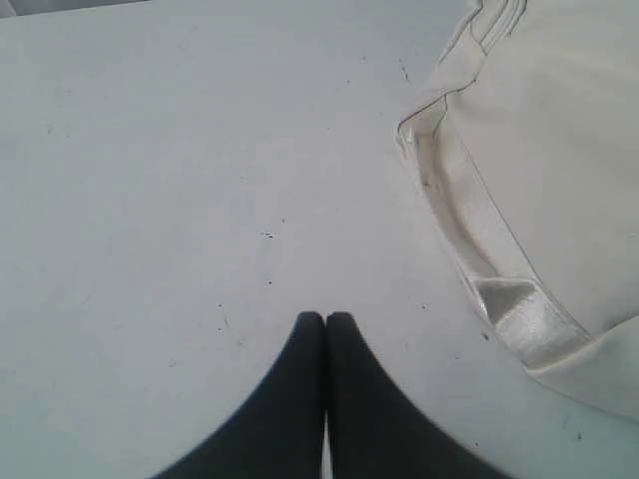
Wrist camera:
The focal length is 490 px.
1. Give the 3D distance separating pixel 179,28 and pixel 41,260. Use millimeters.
Just about 350 millimeters.
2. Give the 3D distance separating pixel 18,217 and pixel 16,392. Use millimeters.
Just about 150 millimeters.
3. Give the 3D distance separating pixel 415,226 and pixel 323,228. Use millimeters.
Just about 59 millimeters.
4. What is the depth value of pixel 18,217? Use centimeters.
Depth: 35.8 centimeters.
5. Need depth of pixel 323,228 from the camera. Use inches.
Roughly 12.7 inches.
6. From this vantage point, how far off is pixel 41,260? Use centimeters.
The depth is 32.4 centimeters.
